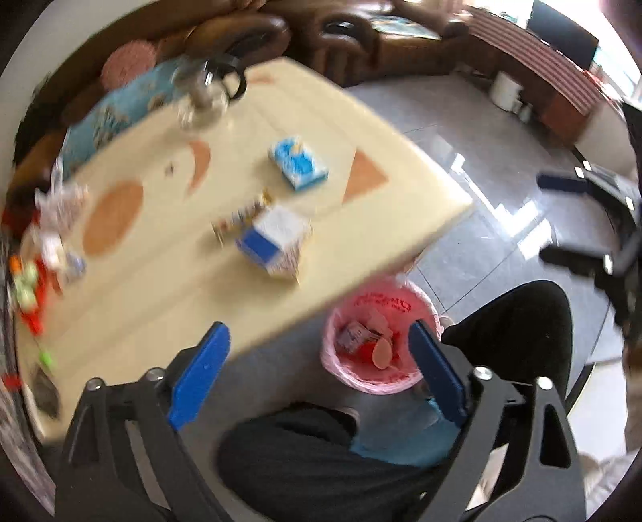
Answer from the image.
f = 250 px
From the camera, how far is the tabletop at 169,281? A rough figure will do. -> 348 mm
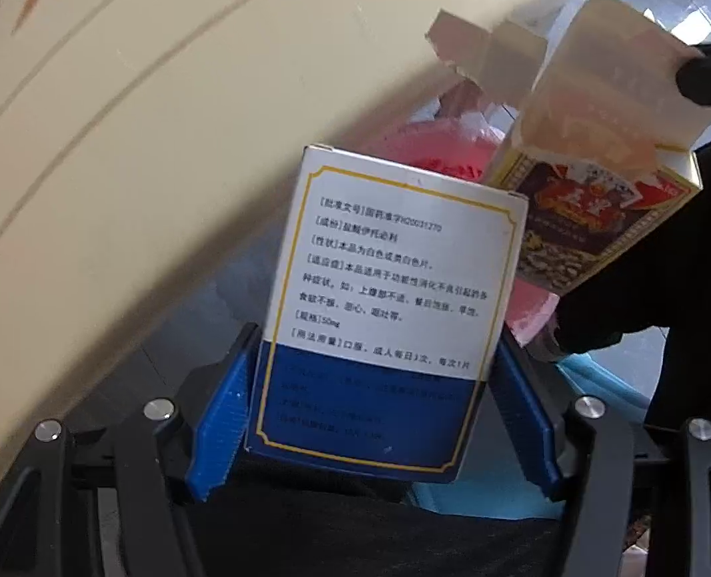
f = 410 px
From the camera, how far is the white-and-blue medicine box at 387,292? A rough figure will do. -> 100 mm
